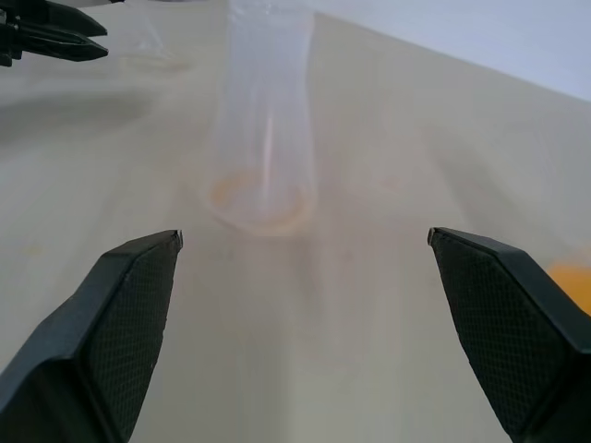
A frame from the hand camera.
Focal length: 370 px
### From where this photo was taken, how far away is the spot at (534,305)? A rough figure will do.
62 mm

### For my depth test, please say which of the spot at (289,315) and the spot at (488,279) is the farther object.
the spot at (289,315)

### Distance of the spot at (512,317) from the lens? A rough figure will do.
67 mm

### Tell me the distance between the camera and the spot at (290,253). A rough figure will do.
240 mm

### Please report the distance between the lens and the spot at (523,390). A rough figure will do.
64 mm

